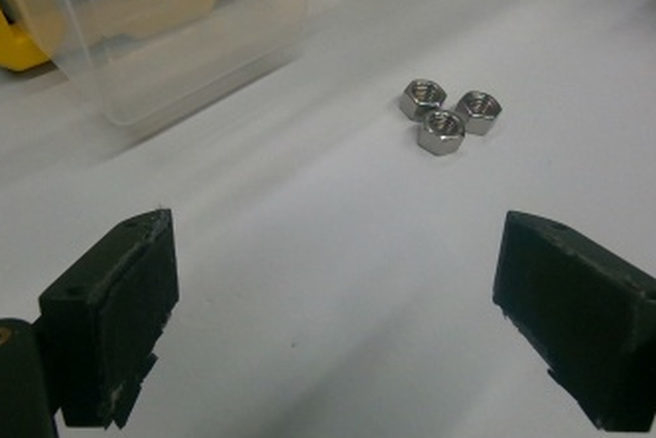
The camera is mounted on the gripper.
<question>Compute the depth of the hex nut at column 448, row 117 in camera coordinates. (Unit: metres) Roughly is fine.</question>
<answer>About 0.23 metres</answer>
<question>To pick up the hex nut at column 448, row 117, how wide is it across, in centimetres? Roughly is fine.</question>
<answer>About 2 centimetres</answer>
